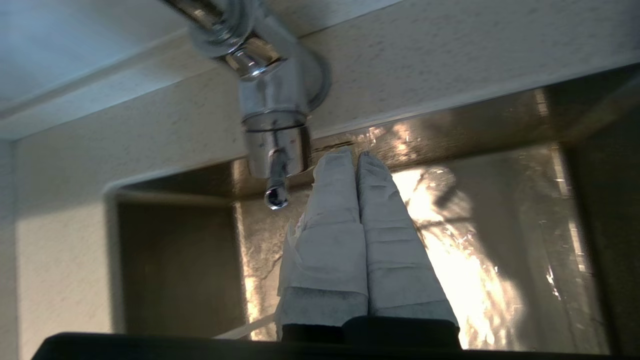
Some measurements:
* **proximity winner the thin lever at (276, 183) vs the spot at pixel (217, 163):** The thin lever at (276, 183).
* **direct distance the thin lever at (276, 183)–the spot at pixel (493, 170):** 33.9 cm.
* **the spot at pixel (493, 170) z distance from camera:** 42.9 cm.
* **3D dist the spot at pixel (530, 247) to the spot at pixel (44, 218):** 60.6 cm.
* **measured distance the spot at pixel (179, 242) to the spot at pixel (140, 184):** 12.8 cm.
